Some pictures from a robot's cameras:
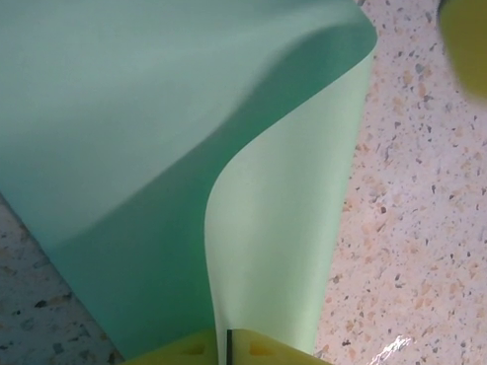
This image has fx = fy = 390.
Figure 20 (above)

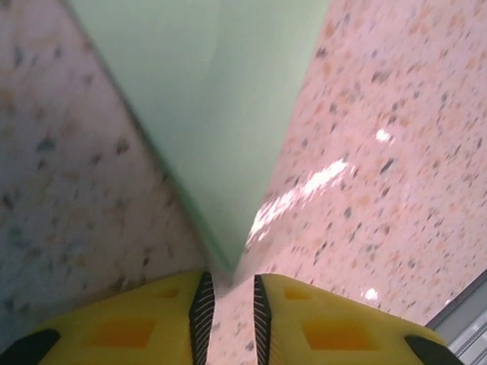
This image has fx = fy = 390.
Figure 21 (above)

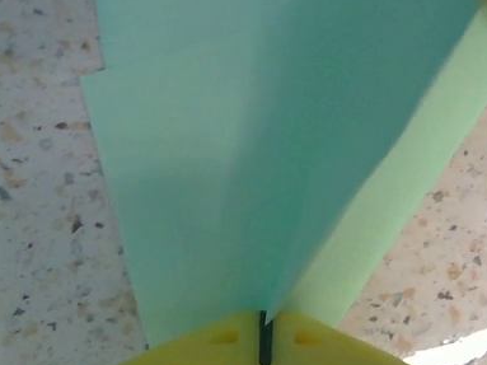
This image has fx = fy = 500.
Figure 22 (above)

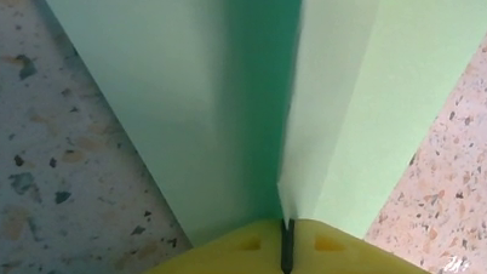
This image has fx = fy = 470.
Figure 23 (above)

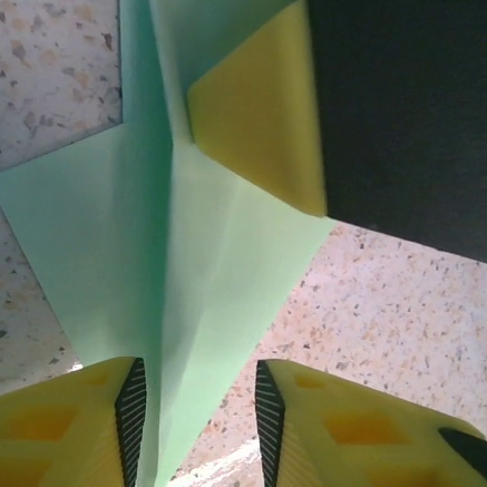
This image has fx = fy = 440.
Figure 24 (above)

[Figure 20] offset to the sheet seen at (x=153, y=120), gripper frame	left by 2 cm, up by 5 cm, forward by 2 cm
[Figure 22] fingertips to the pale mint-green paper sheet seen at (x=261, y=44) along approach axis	3 cm
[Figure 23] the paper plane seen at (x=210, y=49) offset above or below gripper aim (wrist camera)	up by 4 cm
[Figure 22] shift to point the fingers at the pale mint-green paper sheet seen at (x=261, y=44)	left by 0 cm, up by 5 cm
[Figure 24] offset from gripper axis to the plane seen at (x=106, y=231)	left by 2 cm, up by 2 cm
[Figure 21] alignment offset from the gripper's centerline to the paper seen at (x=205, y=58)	left by 0 cm, up by 5 cm
